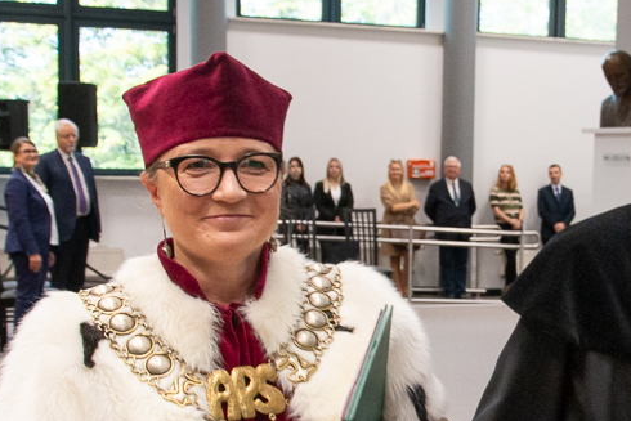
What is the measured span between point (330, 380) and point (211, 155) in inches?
12.9

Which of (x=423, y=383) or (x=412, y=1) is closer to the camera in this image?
(x=423, y=383)

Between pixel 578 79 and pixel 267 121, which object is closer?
pixel 267 121

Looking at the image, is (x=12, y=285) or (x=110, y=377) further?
(x=12, y=285)

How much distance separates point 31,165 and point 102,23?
16.7 feet

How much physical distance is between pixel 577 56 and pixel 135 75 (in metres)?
5.84

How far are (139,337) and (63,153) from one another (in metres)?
7.42

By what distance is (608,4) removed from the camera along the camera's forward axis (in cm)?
1447

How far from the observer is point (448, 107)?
13.5m

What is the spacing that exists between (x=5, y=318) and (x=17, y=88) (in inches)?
224

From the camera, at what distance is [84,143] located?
1082 cm

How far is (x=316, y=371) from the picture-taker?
1379 millimetres

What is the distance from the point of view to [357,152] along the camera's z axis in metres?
13.6

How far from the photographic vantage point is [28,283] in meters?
7.94

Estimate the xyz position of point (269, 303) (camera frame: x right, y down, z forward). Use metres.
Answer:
(-0.06, 0.13, 1.42)

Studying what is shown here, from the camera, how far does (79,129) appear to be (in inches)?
427

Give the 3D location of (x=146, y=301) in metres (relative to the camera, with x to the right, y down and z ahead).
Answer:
(-0.22, 0.12, 1.38)

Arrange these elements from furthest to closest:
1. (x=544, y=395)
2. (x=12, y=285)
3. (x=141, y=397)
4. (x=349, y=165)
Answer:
(x=349, y=165), (x=12, y=285), (x=544, y=395), (x=141, y=397)

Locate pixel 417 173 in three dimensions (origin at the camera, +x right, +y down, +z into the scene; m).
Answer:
(1.34, -0.48, 13.58)

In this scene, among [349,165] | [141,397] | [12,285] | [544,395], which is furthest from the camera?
[349,165]

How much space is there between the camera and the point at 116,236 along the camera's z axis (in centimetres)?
1339

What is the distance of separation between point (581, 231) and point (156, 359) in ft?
3.84

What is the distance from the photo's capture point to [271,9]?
1370cm
